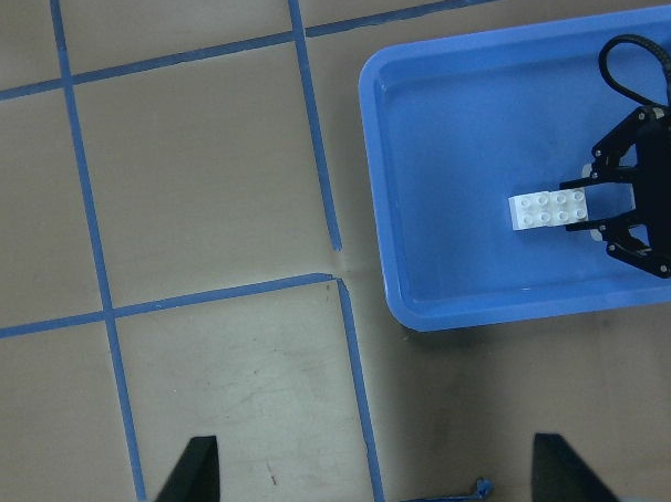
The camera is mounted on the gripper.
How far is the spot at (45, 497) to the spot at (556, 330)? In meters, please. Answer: about 0.550 meters
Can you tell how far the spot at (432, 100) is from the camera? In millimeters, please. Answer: about 502 millimeters
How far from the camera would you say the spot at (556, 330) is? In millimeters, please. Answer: about 497 millimeters
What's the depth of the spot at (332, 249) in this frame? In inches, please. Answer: about 20.1 inches
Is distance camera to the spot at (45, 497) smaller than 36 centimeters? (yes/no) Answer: no
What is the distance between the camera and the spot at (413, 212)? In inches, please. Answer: about 19.9 inches
